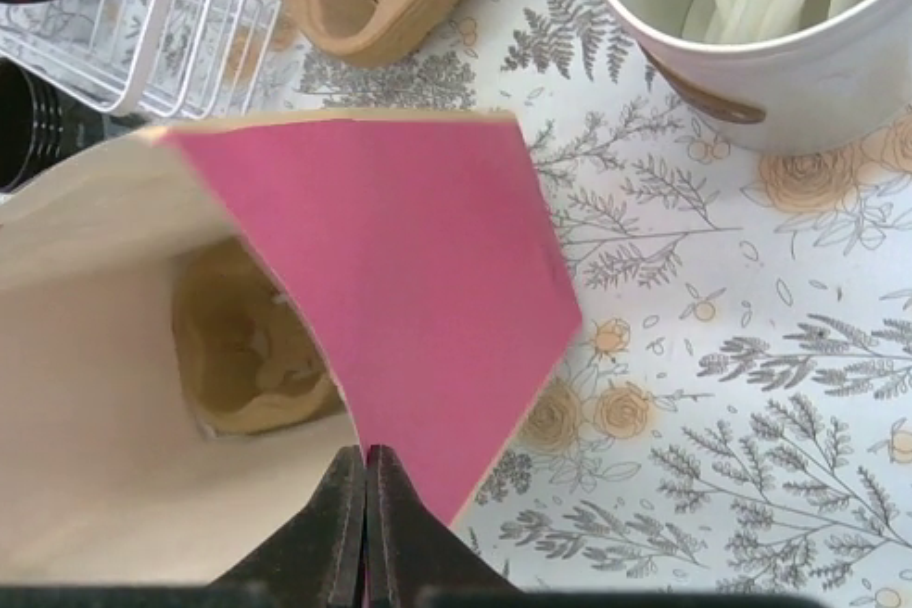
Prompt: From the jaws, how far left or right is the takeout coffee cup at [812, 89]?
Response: right 143mm

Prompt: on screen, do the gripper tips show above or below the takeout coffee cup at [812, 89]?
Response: below

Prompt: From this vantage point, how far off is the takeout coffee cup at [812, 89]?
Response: 233mm

